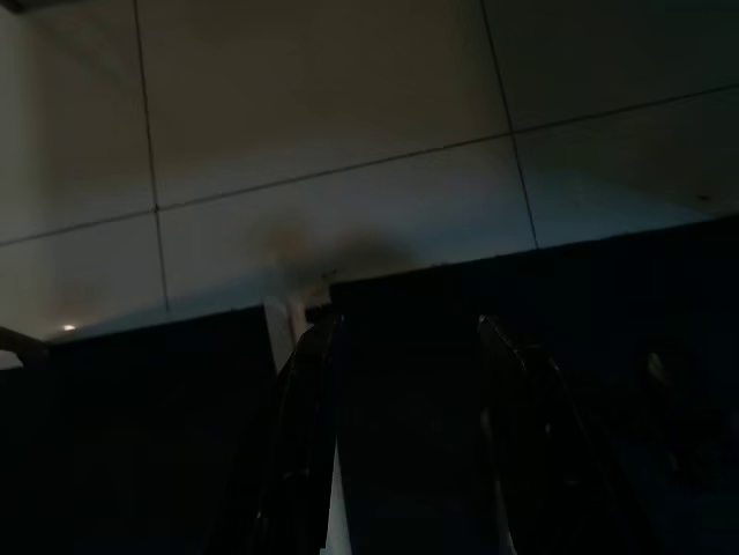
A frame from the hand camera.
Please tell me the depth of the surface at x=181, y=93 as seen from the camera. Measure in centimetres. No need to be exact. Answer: Approximately 79 cm.
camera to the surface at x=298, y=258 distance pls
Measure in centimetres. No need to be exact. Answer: Approximately 70 cm.
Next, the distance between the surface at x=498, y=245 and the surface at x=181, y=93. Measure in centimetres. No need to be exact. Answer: Approximately 58 cm.
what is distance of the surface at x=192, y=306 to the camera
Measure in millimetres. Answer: Approximately 702 mm.
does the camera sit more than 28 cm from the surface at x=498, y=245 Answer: Yep.
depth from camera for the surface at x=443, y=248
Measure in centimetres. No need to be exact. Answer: Approximately 68 cm.
